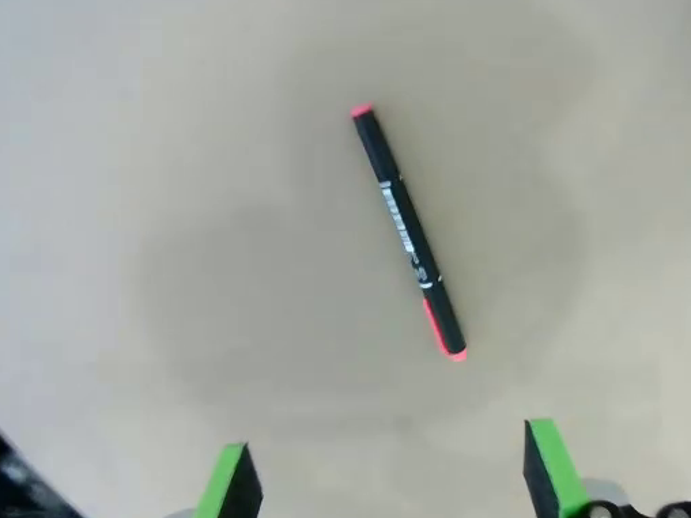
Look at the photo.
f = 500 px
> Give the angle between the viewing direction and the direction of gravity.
26 deg
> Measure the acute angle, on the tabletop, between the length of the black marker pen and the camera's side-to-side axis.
68 deg
